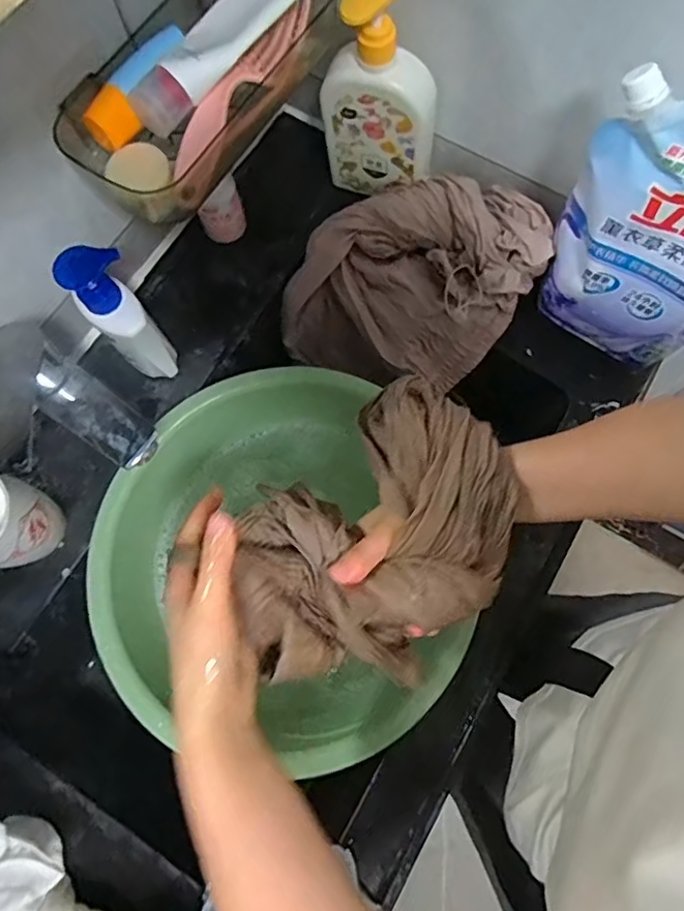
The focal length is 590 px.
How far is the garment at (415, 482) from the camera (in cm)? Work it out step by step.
Endpoints: (405, 375), (403, 685)
Real size ≈ 20.4 cm
Apparent size = sqrt((405 - 403)^2 + (685 - 375)^2) = 310 px
Depth = focal length * real size / apparent size = 590 * 20.4 / 310 = 38.8 cm
